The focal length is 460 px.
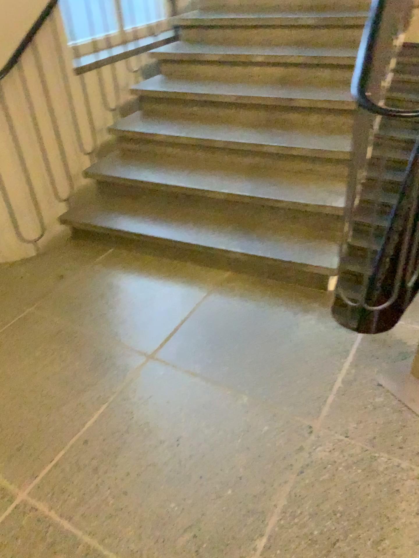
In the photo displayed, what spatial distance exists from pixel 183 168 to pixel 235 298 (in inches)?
38.8

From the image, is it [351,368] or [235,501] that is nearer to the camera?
[235,501]

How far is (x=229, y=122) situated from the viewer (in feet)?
9.41

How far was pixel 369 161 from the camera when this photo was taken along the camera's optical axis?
5.83 ft

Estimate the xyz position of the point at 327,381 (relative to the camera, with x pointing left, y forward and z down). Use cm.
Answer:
(-45, 175, 41)

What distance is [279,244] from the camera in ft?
7.57

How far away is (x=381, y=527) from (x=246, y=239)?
141 centimetres

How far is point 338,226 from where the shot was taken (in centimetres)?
231

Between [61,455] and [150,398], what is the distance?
36cm

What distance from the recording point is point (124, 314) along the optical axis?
2.16m

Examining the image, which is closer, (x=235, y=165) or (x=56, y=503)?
(x=56, y=503)

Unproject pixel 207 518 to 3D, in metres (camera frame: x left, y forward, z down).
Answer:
(0.00, 1.36, 0.73)

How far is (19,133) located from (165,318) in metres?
1.47

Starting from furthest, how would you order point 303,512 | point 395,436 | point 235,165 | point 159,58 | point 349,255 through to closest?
point 159,58
point 235,165
point 349,255
point 395,436
point 303,512

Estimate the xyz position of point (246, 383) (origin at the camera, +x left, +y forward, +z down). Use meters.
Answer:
(-0.15, 1.77, 0.43)

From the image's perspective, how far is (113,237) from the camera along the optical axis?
269 cm

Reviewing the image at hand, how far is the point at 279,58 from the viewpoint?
2977mm

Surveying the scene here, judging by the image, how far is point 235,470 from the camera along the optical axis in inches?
58.1

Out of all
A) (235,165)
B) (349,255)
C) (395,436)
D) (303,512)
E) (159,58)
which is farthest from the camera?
(159,58)

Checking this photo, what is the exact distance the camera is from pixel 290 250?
226cm

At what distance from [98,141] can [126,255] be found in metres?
1.12

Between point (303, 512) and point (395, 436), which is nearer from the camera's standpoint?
point (303, 512)

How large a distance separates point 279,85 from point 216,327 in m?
1.72
